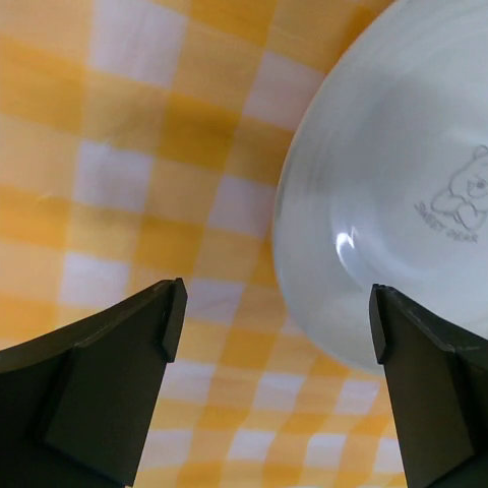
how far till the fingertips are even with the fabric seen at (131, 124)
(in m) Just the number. 0.041
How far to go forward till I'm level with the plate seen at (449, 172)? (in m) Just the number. 0.057
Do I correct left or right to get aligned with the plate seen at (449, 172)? right
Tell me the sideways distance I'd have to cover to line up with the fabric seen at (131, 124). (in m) left 0.051
